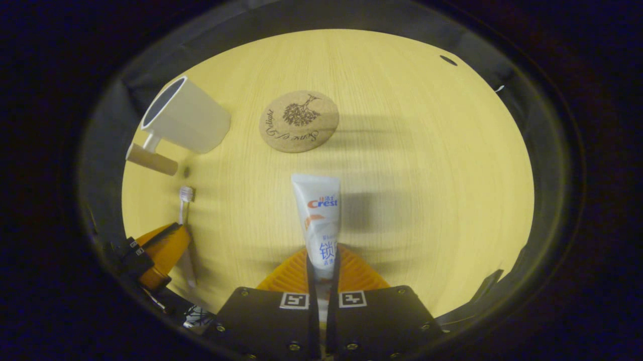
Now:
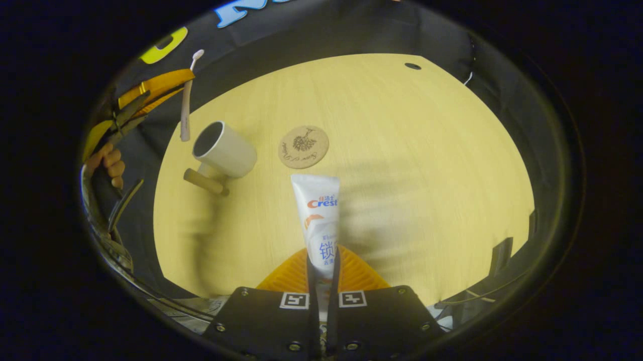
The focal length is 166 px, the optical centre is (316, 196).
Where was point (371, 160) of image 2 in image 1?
[394, 158]
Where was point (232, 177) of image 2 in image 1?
[193, 152]
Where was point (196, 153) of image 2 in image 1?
[145, 123]
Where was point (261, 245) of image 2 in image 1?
[223, 254]
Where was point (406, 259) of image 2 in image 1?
hidden
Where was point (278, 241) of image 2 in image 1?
[243, 253]
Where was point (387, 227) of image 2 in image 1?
[393, 256]
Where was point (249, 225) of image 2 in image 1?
[208, 223]
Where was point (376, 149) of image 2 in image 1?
[402, 143]
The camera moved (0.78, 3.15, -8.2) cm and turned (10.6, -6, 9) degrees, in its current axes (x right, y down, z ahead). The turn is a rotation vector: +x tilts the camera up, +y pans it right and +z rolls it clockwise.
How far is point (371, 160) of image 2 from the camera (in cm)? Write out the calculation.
In image 1: (394, 158)
Lens distortion: too large to triangulate
Depth by eye ≈ 23.2 cm
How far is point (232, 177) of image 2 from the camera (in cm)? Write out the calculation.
In image 1: (193, 152)
Lens distortion: too large to triangulate
Depth by eye ≈ 27.1 cm
